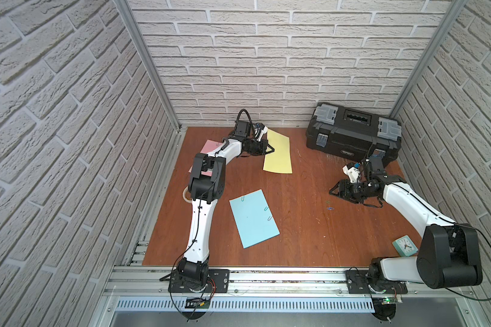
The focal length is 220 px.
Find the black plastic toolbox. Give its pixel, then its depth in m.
(325, 118), 1.025 m
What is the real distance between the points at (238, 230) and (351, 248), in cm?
44.1
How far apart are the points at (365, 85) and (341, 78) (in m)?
0.13
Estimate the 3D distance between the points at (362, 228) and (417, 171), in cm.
39.2
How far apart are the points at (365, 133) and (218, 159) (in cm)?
67.2
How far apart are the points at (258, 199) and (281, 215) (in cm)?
12.0
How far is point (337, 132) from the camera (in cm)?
98.3
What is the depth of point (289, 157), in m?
1.10
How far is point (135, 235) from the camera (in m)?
0.90
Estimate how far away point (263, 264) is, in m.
0.80
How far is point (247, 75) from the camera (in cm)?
103.1
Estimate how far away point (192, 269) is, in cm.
65.3
